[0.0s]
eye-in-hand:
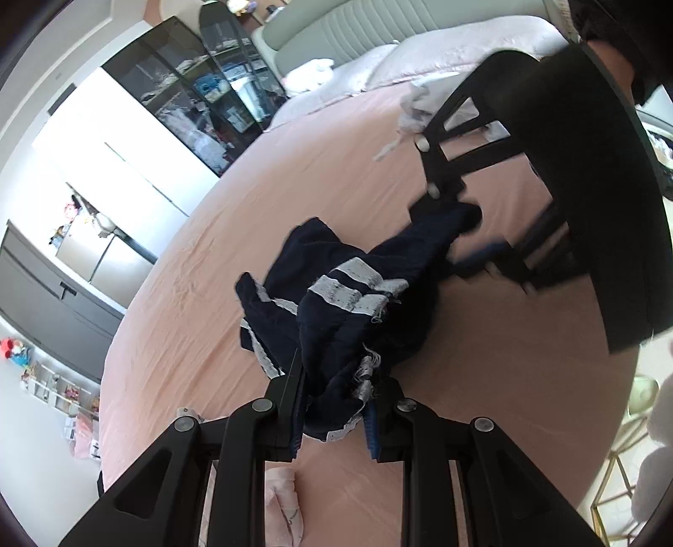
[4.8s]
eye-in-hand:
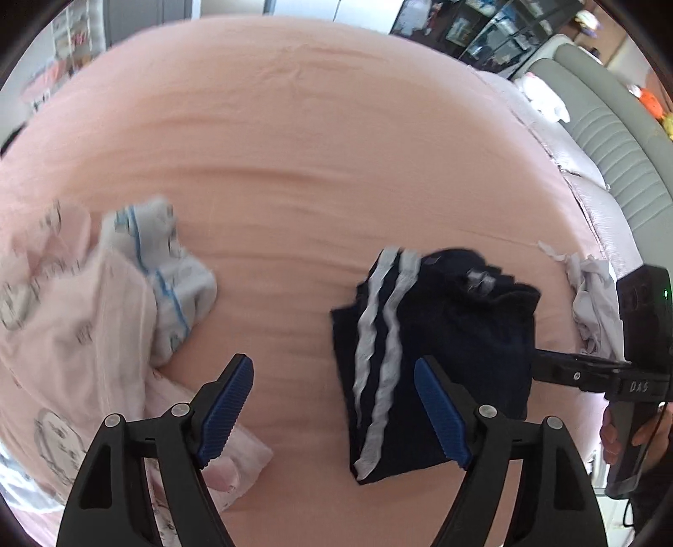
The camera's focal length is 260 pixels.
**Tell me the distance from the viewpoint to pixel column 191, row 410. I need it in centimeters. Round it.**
Maybe 7cm.

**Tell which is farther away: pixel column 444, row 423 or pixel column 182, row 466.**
Pixel column 444, row 423 sits farther back.

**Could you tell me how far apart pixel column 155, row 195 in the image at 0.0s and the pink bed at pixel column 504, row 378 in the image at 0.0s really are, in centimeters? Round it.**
Close to 236cm.

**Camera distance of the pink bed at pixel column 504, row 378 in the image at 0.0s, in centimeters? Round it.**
About 15cm.

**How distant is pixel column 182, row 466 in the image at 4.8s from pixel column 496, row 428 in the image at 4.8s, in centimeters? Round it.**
Just about 9cm.

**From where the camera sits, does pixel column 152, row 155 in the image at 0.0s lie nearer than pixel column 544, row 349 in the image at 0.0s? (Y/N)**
N

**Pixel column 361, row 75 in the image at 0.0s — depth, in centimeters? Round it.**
The camera is 69cm from pixel column 361, row 75 in the image at 0.0s.

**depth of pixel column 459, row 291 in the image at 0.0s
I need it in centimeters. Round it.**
Roughly 20cm.

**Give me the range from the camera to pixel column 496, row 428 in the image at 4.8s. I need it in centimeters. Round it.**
That's 6cm.

